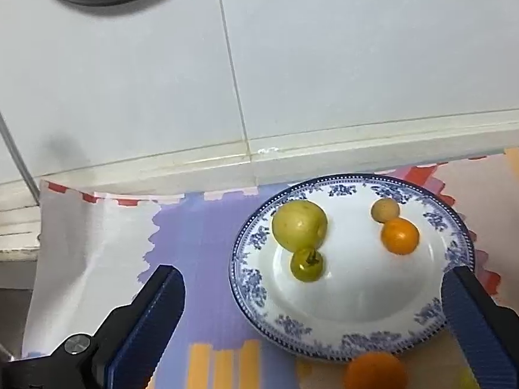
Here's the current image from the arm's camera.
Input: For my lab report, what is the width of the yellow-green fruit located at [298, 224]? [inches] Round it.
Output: About 2 in, judging by the image.
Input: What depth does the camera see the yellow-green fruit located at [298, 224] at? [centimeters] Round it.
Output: Looks like 31 cm.
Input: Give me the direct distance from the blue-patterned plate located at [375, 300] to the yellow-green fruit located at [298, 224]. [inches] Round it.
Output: Around 4 in.
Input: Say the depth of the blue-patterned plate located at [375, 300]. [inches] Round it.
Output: It's roughly 11 in from the lens.
